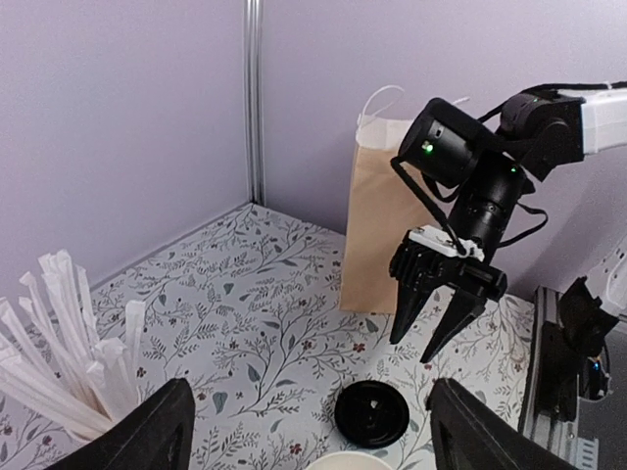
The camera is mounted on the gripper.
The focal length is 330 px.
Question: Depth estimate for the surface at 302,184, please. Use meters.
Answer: approx. 0.821 meters

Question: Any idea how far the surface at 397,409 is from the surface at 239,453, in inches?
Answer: approx. 7.5 inches

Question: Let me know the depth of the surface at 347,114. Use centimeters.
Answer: approx. 67.6 centimeters

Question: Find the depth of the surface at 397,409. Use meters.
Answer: approx. 0.351 meters

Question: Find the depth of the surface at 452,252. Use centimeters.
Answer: approx. 21.0 centimeters

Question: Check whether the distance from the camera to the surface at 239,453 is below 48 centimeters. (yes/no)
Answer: yes

